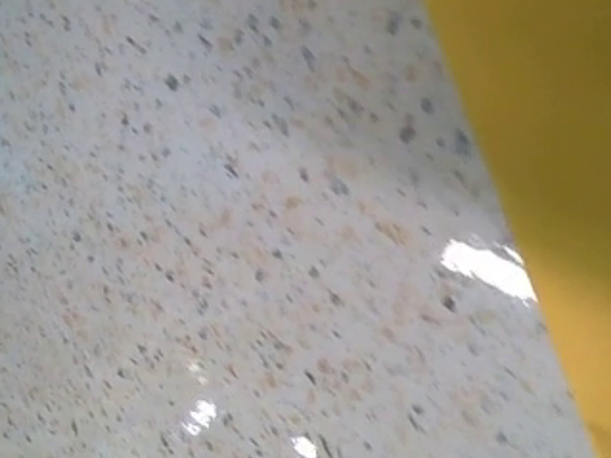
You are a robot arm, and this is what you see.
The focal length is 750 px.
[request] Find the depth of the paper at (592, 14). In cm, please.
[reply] roughly 8.8 cm
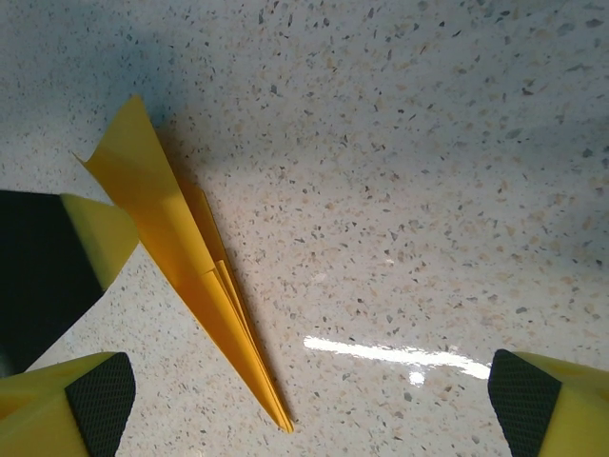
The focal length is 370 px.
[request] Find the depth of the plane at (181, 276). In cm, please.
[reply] roughly 20.6 cm
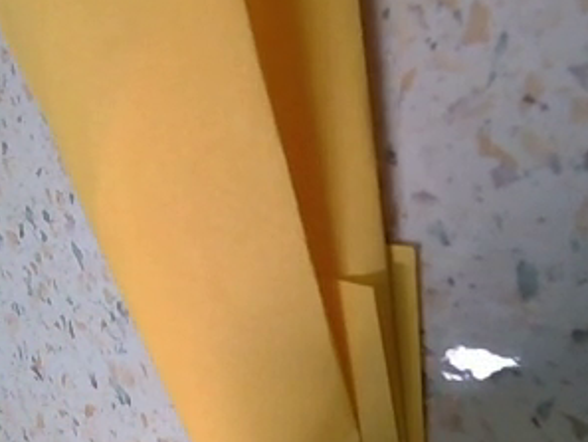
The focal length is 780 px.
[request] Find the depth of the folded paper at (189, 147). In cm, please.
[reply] roughly 8.1 cm
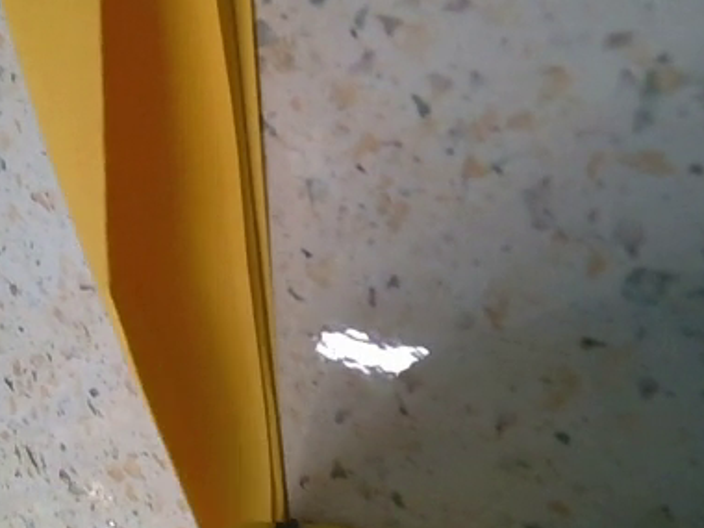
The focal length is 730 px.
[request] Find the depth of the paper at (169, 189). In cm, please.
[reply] roughly 8.7 cm
